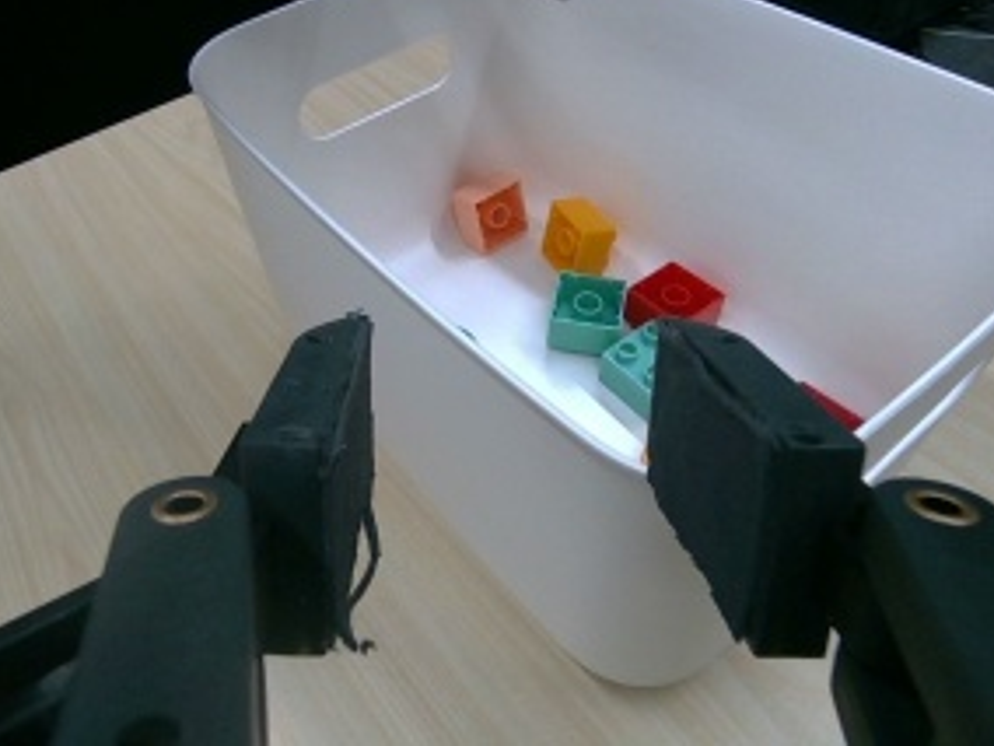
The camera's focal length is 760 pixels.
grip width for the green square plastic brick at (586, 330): 30 millimetres
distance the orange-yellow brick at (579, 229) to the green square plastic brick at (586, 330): 55 millimetres
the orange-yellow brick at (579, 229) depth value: 367 millimetres
